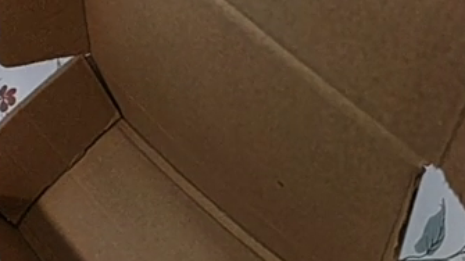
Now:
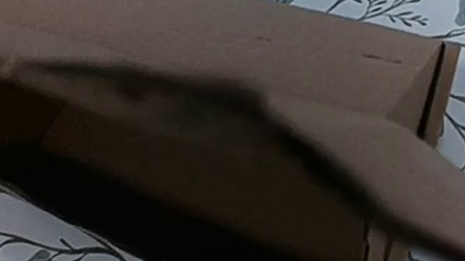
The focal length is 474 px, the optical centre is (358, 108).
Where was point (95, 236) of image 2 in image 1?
out of view
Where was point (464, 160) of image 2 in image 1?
out of view
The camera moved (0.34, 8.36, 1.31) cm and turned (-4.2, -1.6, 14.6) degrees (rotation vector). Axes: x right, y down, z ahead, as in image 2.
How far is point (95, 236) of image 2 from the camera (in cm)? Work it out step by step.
In image 1: out of view, so can't triangulate
Depth: about 17.4 cm
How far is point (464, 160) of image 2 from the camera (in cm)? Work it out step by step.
In image 1: out of view, so can't triangulate
Depth: about 18.6 cm
